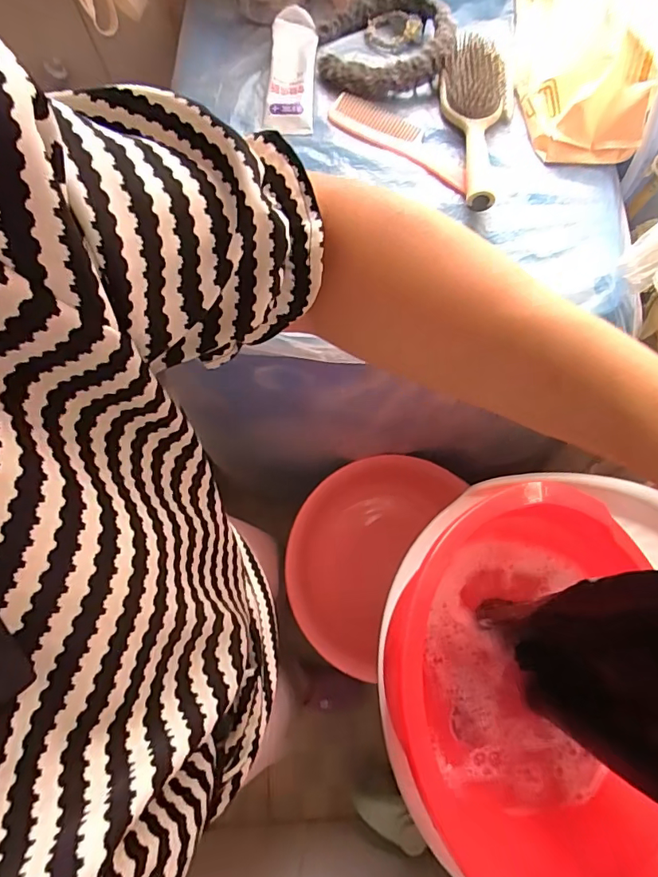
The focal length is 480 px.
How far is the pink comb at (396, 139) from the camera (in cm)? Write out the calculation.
Edge pixels: (333, 104), (464, 174)
Physical size ≈ 16.8 cm
Apparent size = √((464 - 333)² + (174 - 104)²) = 149 px
Distance = focal length × physical size / apparent size = 480 × 16.8 / 149 = 54.1 cm
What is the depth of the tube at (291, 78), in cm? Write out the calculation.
Edge pixels: (295, 5), (287, 135)
Physical size ≈ 15.4 cm
Apparent size = √((295 - 287)² + (135 - 5)²) = 130 px
Distance = focal length × physical size / apparent size = 480 × 15.4 / 130 = 56.9 cm
